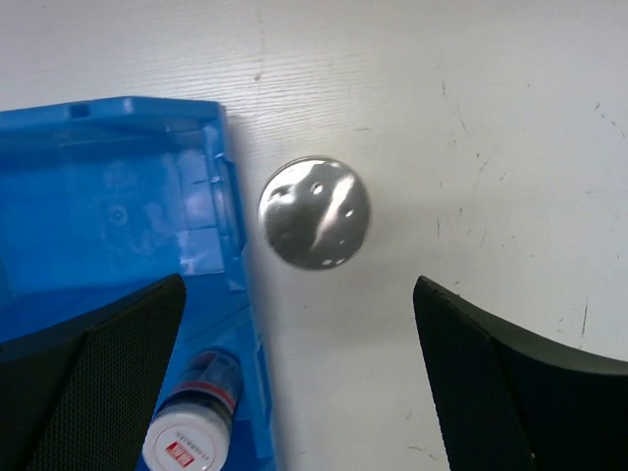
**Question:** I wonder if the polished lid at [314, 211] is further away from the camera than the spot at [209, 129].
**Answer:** yes

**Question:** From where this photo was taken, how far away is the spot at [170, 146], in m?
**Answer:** 0.322 metres

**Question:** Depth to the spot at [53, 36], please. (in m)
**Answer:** 0.304 metres

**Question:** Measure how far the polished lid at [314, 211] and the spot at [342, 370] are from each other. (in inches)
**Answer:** 6.2 inches

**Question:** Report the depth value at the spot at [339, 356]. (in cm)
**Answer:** 37.0 centimetres

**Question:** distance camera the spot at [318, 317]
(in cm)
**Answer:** 36.1 centimetres

